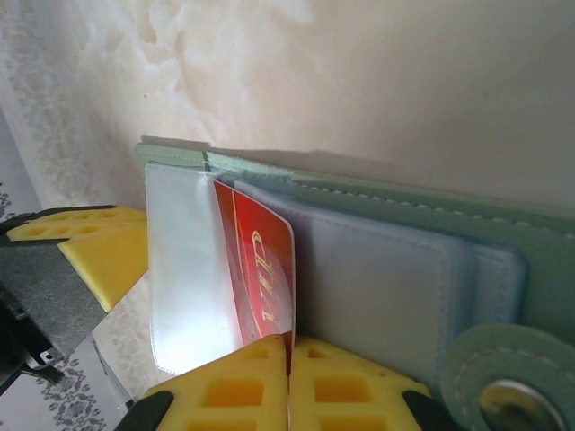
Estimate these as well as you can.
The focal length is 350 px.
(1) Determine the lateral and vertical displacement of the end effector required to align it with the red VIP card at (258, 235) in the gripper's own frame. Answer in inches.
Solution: left 0.3 inches, up 1.1 inches
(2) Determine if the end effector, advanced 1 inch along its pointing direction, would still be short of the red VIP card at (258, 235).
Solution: no
